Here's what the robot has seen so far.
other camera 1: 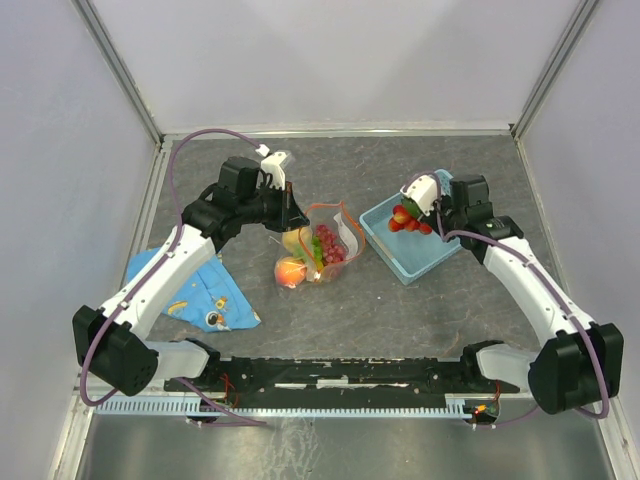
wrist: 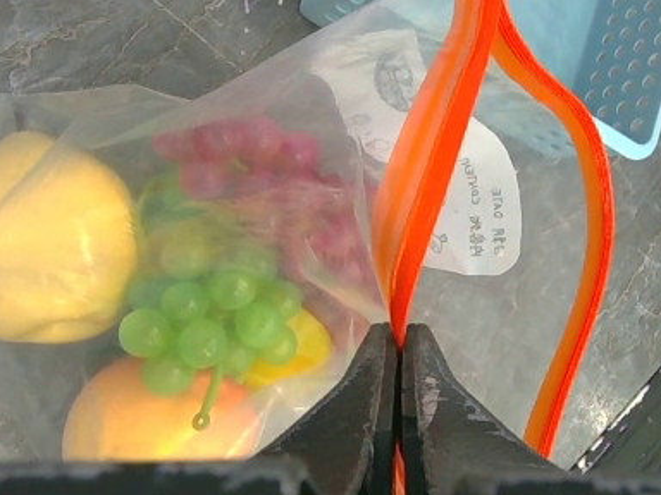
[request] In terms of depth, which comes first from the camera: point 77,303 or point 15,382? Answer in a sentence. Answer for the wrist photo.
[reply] Comparing point 77,303 and point 15,382, the smaller distance from the camera belongs to point 77,303.
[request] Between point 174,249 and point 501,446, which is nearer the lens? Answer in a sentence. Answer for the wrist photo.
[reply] Between point 501,446 and point 174,249, the one that comes first in depth is point 501,446.
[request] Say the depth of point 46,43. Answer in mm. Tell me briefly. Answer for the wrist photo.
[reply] The camera's distance to point 46,43 comes out to 328 mm.
